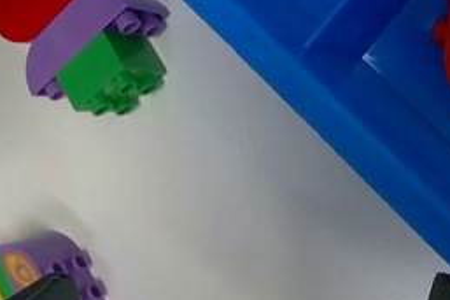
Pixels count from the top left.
Question: Guess how far the green brick at (116, 69) is from the lens. Measure in centimetres. No need to be exact. Reply in plain English.
Answer: It's roughly 28cm from the lens.

Question: Confirm or deny: the green brick at (116, 69) is wider than 2.1cm. Yes or no?
Answer: yes

